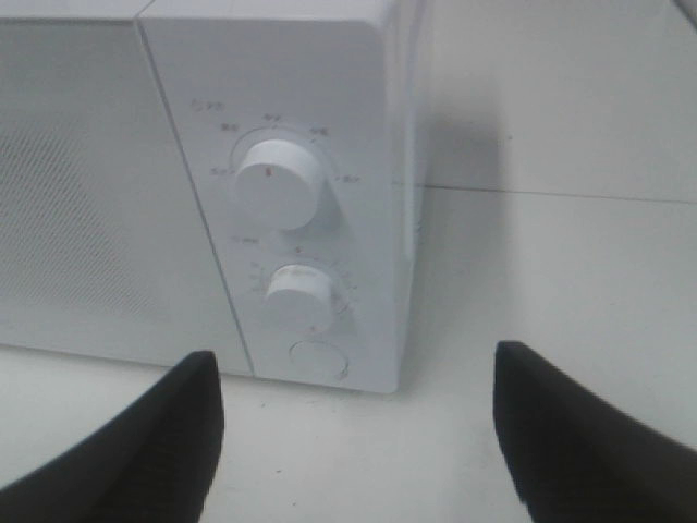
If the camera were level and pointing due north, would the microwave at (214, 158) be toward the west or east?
west
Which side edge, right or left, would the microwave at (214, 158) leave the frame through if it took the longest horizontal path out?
right
